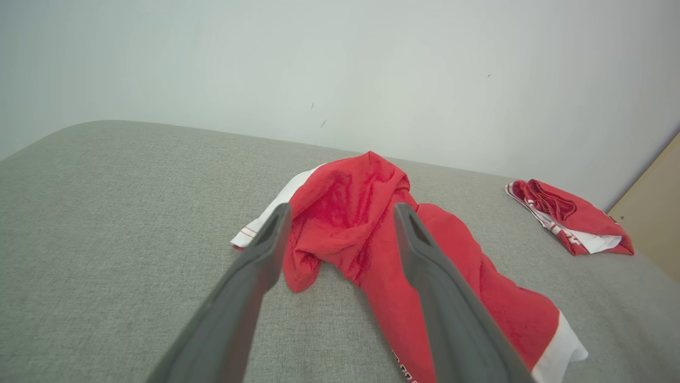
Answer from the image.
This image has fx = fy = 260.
If I'm looking through this camera, how far away is point column 338, row 266 in centimetres?
Answer:
Around 23.0 cm.
If I'm looking through this camera, how far away is point column 258, row 207 in centimetres?
Answer:
Around 28.6 cm.
If I'm looking through this camera, how far away is point column 564, row 76 in centimetres?
Answer:
Around 62.8 cm.
